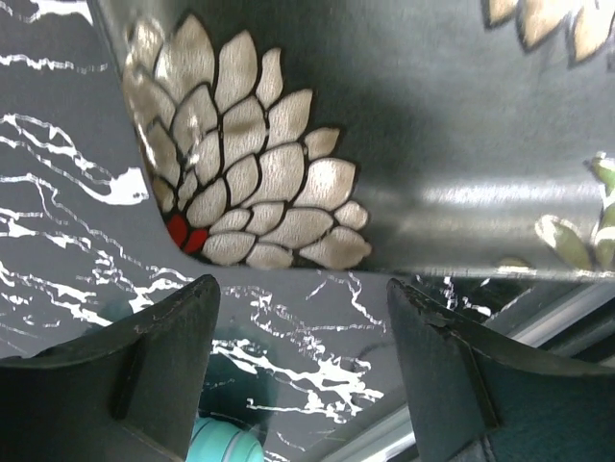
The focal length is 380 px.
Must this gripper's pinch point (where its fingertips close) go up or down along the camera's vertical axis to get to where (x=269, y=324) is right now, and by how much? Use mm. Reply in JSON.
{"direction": "down", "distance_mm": 29}

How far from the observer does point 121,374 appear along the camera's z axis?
0.070m

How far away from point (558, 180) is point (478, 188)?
0.026 metres

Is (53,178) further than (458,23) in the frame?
Yes

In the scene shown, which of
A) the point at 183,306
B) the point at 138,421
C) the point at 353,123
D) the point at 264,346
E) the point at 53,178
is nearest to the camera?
the point at 138,421

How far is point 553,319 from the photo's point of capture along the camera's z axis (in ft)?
0.595

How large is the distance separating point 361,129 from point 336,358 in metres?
0.138

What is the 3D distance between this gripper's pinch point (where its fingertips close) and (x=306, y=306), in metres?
0.045

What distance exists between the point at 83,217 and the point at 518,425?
0.588ft

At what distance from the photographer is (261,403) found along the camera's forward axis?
9.94 inches

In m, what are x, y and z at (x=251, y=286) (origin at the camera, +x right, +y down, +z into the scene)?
(-0.028, 0.026, 0.185)

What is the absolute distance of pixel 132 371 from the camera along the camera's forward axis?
0.246 ft

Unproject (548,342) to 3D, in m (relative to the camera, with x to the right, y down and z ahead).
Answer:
(0.124, 0.055, 0.191)

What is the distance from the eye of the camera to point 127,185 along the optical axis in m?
0.156

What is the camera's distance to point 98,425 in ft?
0.210

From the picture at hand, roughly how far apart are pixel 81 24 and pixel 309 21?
0.075m

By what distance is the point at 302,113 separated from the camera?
0.402 ft

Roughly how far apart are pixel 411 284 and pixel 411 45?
10.1 cm

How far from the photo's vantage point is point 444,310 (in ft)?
0.345

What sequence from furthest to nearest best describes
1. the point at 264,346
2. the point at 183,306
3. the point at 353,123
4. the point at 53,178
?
the point at 264,346 → the point at 53,178 → the point at 353,123 → the point at 183,306

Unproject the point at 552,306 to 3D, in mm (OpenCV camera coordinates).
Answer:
(116, 34, 176)

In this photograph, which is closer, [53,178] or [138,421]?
[138,421]

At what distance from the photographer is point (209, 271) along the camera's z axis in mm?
182

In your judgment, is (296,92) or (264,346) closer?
(296,92)

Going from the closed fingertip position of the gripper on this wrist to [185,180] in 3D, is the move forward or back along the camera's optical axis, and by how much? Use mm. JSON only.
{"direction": "back", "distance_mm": 19}

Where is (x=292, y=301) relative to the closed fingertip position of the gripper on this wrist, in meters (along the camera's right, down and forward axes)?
(-0.006, 0.015, 0.040)

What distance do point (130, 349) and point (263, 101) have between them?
0.270 feet
